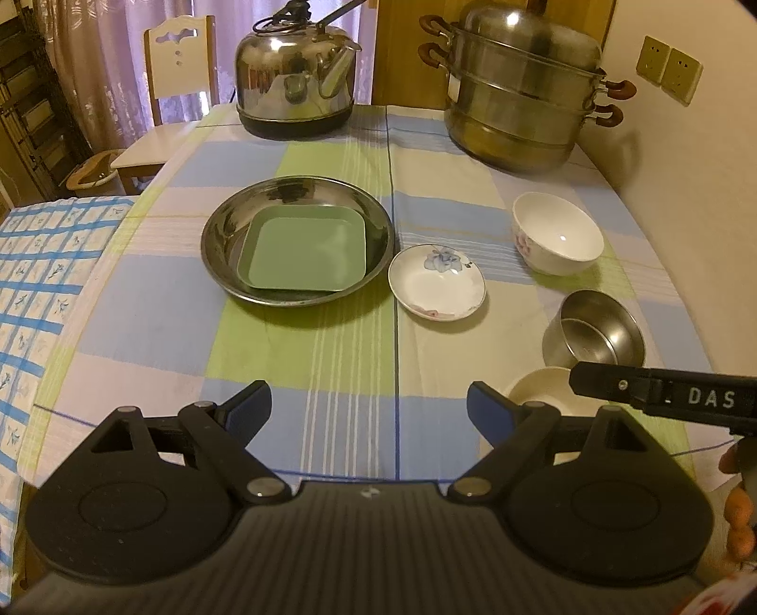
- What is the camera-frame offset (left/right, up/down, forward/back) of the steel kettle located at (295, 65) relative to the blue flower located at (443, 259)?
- 20 centimeters left, then 34 centimeters up, then 8 centimeters forward
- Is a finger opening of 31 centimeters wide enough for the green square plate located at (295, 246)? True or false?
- true
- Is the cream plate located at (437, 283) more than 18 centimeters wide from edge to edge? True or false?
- false
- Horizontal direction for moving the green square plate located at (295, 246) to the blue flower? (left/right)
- right
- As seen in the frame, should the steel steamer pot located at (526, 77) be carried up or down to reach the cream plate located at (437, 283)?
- down
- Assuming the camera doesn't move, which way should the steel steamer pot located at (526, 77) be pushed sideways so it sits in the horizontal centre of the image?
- left
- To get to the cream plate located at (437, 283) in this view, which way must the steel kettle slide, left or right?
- right
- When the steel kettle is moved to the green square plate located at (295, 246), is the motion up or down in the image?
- down
